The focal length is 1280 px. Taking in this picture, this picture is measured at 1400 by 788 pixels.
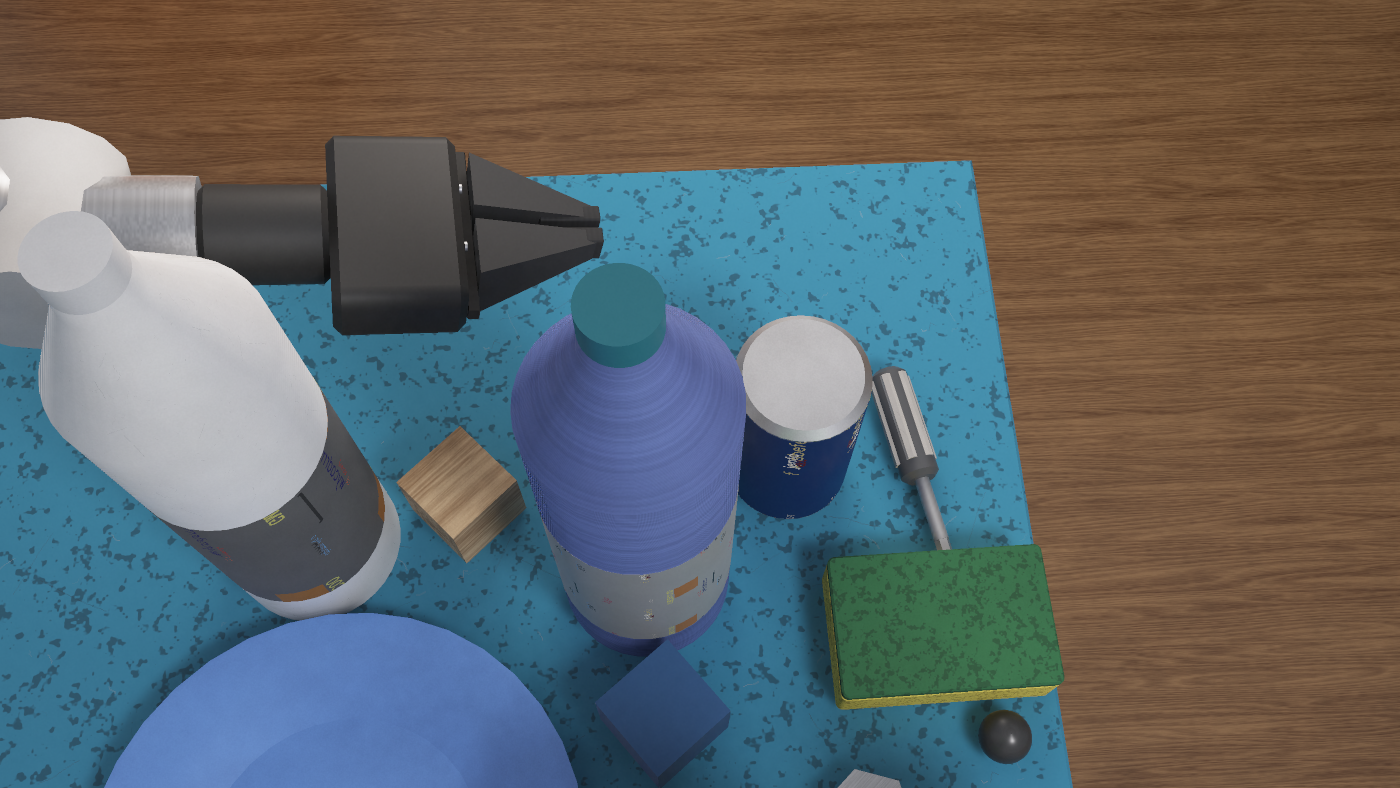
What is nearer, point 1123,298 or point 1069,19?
point 1123,298

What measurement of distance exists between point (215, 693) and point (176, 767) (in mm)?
39

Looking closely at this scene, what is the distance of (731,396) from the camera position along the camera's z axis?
1.536 ft

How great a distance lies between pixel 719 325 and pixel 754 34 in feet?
3.954

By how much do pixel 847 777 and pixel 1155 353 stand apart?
117.1cm

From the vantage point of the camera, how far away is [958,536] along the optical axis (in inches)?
27.62

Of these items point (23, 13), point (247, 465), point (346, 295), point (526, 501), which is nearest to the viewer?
point (247, 465)

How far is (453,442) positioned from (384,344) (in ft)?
0.344

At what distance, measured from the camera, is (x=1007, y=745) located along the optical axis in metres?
0.632

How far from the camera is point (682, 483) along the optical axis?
1.503 ft

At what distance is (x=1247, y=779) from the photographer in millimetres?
1439

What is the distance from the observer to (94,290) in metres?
0.413

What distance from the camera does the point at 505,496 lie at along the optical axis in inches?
26.34

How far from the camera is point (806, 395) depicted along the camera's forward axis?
60.1cm

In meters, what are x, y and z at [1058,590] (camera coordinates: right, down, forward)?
(0.426, 0.233, 1.525)

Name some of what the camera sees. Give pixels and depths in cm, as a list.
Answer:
- sponge [940, 626]: 64.7 cm
- bottle [207, 417]: 46.5 cm

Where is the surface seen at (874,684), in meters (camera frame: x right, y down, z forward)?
(0.086, 0.144, 0.635)

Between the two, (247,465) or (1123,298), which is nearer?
(247,465)
